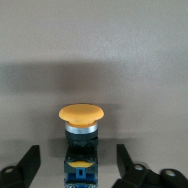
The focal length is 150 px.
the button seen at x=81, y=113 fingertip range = 5.6 cm
